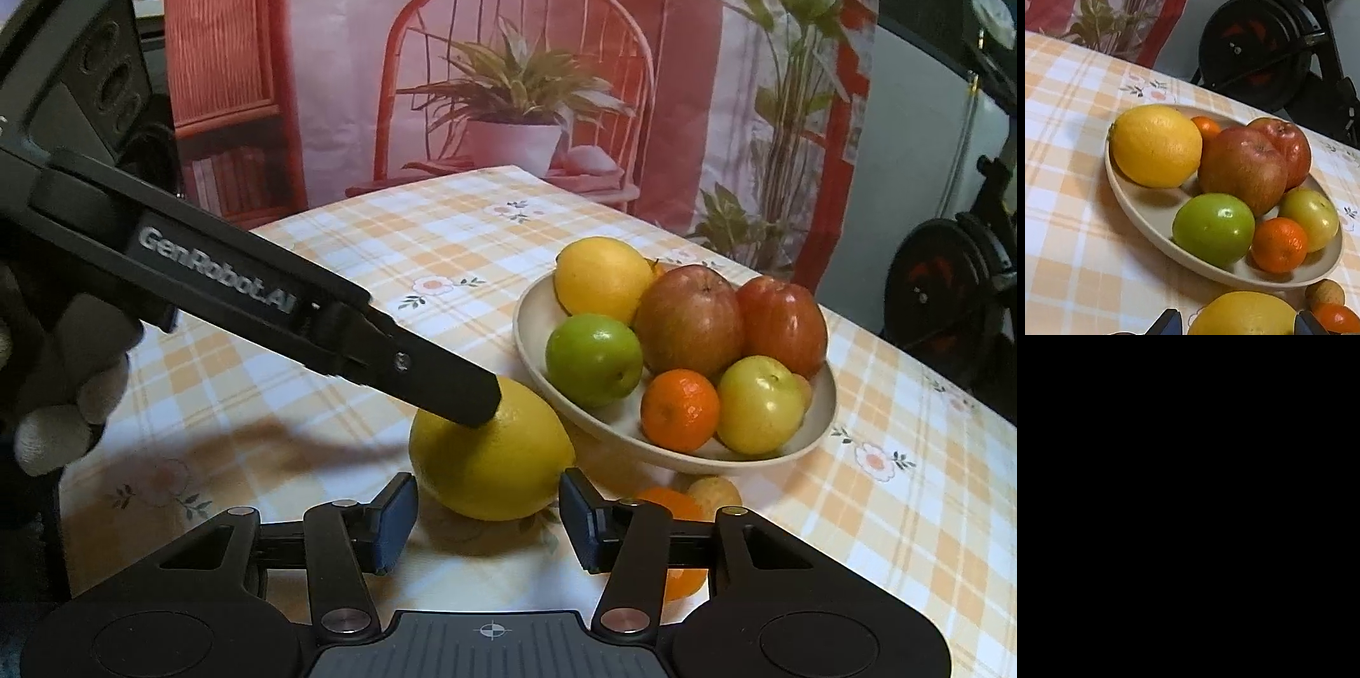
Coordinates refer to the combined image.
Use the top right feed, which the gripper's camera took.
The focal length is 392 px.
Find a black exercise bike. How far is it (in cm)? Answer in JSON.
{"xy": [1297, 46], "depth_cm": 120.0}
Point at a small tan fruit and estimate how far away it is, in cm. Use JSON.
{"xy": [1325, 291], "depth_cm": 25.5}
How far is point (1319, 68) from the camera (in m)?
1.297
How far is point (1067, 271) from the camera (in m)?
0.200
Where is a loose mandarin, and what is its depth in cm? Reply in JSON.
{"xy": [1342, 319], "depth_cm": 22.7}
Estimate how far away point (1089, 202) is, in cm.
24.3
